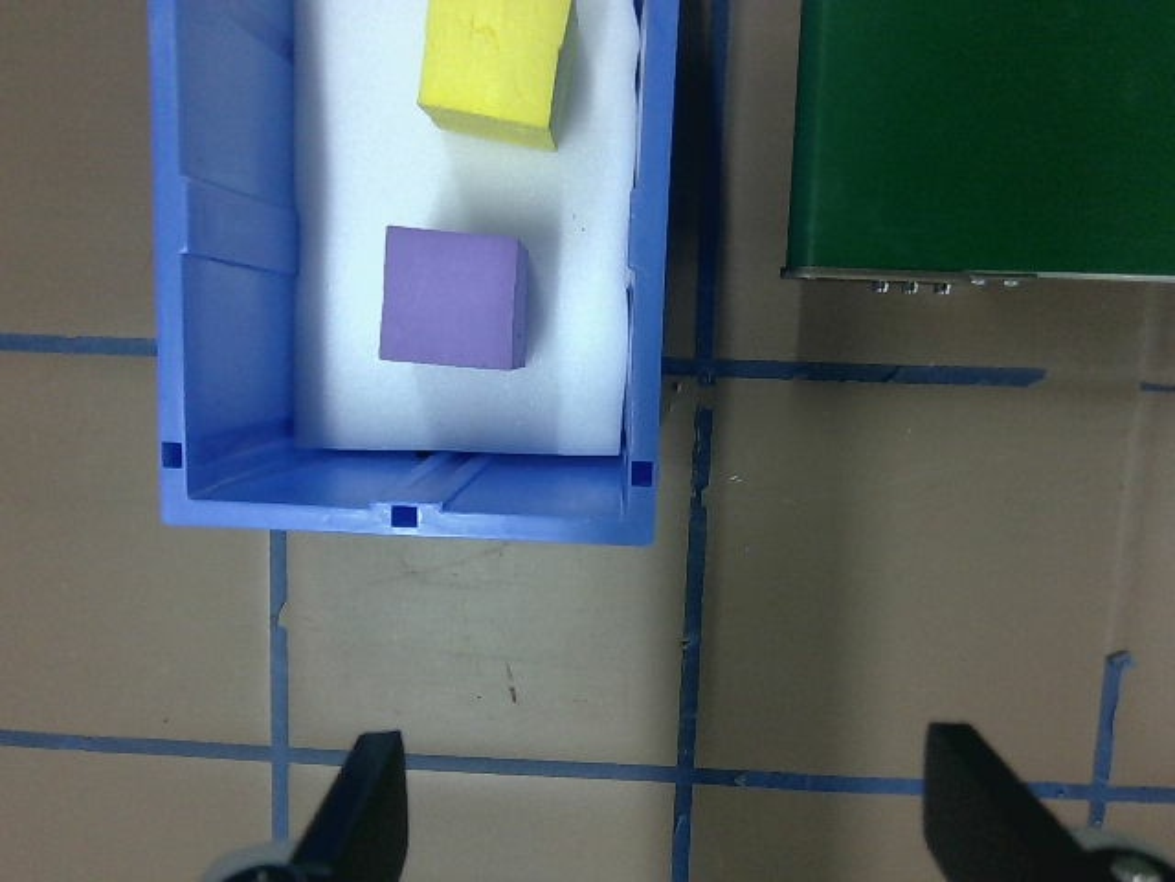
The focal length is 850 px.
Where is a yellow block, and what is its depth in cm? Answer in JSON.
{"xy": [491, 68], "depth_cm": 36.7}
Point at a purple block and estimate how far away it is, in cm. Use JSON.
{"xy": [454, 300], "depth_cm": 37.7}
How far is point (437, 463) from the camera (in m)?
0.429
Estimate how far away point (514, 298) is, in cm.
38.1
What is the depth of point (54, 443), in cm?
48.9
